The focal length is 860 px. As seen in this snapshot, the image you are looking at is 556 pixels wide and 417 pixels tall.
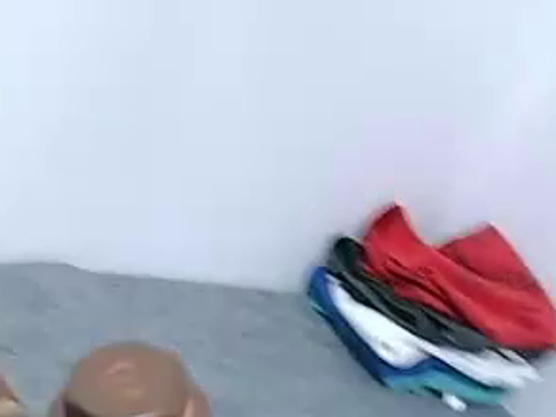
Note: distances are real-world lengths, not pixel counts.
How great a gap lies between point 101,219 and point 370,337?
240mm

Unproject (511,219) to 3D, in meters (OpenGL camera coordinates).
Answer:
(0.212, -0.012, -0.823)

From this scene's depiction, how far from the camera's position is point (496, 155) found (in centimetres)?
83.7

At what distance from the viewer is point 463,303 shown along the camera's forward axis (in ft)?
2.414

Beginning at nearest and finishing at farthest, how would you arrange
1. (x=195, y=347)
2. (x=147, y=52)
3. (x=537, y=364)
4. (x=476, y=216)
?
(x=147, y=52), (x=195, y=347), (x=537, y=364), (x=476, y=216)

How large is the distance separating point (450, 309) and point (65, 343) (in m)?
0.341

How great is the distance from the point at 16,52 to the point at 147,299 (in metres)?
0.211

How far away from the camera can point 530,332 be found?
0.753 metres

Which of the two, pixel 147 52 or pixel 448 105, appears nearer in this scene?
pixel 147 52

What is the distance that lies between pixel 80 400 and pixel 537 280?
738 mm

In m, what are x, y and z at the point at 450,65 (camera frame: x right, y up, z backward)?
(0.140, 0.116, -0.746)

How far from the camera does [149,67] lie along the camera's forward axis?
0.578 metres

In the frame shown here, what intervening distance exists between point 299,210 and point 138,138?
0.187 metres

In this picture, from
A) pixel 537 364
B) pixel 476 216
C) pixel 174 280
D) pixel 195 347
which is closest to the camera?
pixel 195 347

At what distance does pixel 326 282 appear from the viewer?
0.763m

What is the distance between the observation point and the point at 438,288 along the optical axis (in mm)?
733

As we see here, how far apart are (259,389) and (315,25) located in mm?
263

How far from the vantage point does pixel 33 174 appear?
56.6 cm

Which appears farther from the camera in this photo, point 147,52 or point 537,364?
point 537,364

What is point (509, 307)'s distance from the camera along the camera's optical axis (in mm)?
766

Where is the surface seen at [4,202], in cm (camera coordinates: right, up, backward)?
(-18.3, 0.5, -56.4)

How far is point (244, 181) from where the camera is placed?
68.3cm

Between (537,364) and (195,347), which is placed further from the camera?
(537,364)
